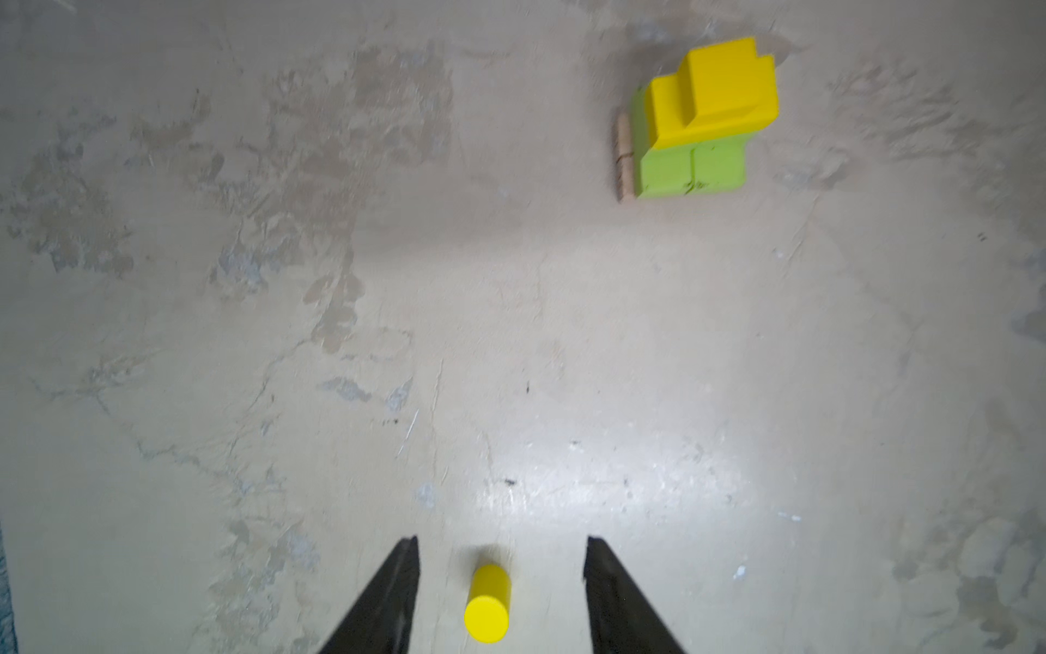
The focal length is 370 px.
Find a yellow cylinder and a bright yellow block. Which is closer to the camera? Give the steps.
Yellow cylinder: at (492, 584), depth ~ 25.1 cm
Bright yellow block: at (717, 101), depth ~ 18.0 cm
Comparison: 18.0 < 25.1
Closer: bright yellow block
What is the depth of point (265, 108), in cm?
27.5
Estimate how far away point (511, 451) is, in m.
0.27
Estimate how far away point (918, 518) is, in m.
0.24
